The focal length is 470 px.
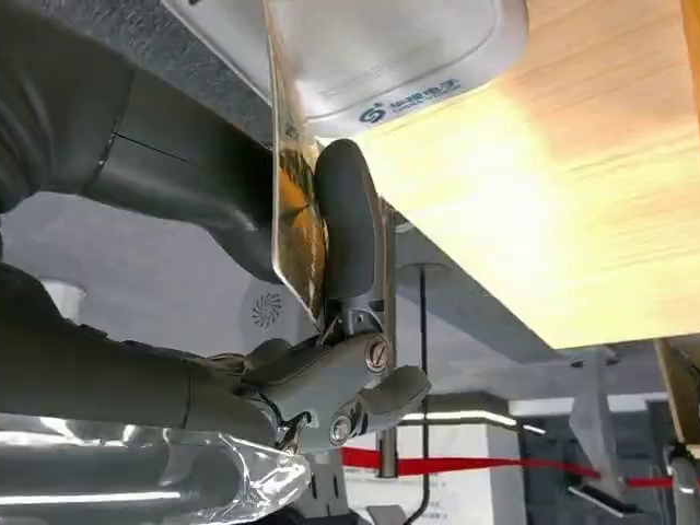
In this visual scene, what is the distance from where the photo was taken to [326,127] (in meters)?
0.172

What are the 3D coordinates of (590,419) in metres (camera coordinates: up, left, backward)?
(-1.025, -1.561, -3.124)

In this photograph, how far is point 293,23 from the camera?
13.0 cm

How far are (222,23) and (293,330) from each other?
1.032 meters

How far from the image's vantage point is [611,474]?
112.81 inches

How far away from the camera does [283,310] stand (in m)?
1.168

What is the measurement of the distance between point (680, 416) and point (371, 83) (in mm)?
2347

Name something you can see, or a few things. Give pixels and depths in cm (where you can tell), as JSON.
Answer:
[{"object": "card", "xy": [293, 209]}, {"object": "sensor", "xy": [380, 49], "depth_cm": 13.8}]

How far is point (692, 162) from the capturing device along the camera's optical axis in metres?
0.240

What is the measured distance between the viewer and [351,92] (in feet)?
0.503

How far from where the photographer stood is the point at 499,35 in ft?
0.448

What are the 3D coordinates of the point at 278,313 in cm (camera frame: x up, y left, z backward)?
(-12.7, 18.0, -117.2)

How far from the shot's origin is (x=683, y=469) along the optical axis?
1.552 m
